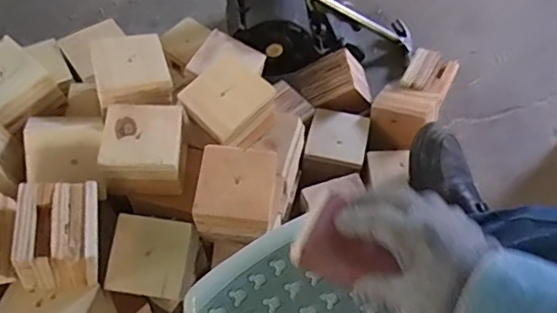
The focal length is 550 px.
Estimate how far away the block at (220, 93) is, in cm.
72.5
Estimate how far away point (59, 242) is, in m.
0.579
